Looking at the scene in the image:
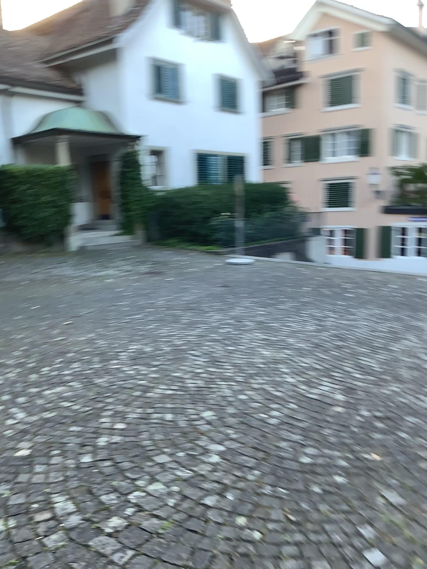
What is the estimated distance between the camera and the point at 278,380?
12.7 feet

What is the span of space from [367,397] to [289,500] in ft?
5.03

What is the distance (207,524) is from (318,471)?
75 cm

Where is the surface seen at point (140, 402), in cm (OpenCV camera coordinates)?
(-51, 88, 333)

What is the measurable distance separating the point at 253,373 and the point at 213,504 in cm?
190

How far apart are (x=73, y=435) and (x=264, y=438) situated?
1.14 metres

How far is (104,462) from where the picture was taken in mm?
2498

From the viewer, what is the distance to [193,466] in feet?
8.13

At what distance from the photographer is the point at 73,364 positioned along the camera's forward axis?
4.11m

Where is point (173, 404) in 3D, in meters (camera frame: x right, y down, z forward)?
(-0.27, 0.89, 3.31)

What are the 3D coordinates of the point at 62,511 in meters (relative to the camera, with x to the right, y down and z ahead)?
(-0.66, 1.03, 2.08)

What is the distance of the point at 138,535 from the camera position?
6.34ft

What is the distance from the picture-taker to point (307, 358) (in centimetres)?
448

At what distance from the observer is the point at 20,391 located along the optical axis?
11.3ft

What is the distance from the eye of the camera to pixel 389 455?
2.65 metres

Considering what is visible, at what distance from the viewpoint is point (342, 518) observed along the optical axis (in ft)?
6.84
